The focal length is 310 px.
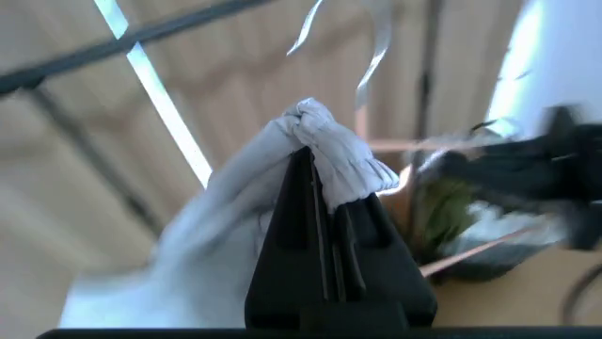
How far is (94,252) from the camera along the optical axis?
0.912 metres

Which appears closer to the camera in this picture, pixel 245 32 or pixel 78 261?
pixel 245 32

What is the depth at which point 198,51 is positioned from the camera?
71.1 centimetres

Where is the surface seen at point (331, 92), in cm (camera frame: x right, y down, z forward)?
(11.4, -24.1, 97.6)

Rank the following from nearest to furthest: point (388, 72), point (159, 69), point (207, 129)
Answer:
point (159, 69) → point (207, 129) → point (388, 72)

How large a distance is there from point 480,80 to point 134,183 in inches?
55.25

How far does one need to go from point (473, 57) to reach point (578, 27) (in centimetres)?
32.1

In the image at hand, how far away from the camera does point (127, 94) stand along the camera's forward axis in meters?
0.675

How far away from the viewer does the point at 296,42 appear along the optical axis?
2.653 ft

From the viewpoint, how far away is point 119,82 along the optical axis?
0.651 meters

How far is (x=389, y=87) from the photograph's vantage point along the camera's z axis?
1077 millimetres

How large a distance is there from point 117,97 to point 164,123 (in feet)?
0.368

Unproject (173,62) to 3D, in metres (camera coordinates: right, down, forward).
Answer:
(-0.281, -0.245, 0.707)

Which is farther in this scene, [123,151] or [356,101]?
[356,101]

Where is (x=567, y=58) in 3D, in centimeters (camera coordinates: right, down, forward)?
(101.5, -40.8, 112.7)

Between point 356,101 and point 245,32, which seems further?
point 356,101

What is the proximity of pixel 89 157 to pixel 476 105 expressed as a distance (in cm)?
154.5

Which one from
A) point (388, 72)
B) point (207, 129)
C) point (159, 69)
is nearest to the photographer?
point (159, 69)

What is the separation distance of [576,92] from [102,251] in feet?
5.786

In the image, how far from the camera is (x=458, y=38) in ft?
3.630

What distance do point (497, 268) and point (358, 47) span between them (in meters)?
0.844

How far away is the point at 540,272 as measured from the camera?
3.583ft

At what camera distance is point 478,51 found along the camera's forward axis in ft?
3.948
